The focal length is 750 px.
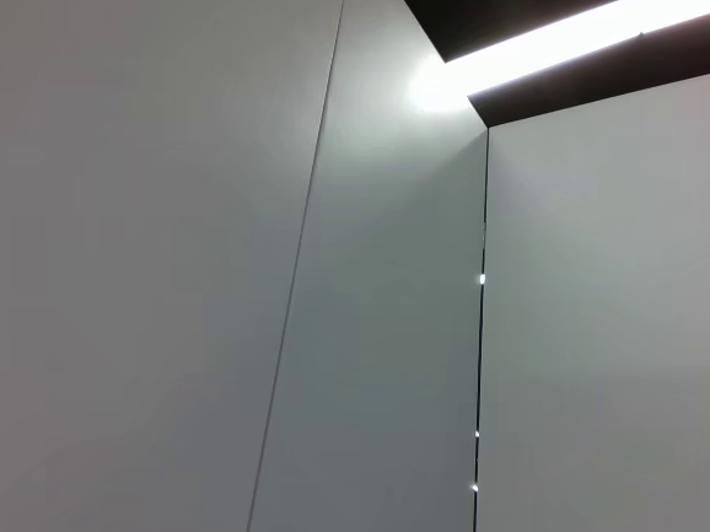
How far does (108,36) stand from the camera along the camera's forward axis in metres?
0.55

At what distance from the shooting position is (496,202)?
121.5 cm

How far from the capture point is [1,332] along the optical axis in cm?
44.1

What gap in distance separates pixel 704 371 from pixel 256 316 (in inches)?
21.48

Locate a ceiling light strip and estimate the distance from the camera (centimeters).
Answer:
(582,22), 294.0 centimeters

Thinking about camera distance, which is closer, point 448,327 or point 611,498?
point 611,498

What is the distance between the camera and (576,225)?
1.09 metres

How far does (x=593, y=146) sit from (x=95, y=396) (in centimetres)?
88.1

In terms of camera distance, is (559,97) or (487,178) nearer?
(487,178)

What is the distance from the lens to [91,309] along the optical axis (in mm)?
497

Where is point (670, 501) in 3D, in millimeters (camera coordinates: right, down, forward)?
(344, 258, 824)

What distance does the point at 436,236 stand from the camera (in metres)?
1.02

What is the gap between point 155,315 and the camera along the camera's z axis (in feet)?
1.79

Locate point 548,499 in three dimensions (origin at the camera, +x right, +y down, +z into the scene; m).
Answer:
(0.234, 0.283, 0.910)

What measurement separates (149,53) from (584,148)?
76.1cm

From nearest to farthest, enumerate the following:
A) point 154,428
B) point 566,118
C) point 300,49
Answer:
point 154,428 → point 300,49 → point 566,118

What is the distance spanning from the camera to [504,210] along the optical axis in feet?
3.92

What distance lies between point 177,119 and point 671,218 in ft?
2.27
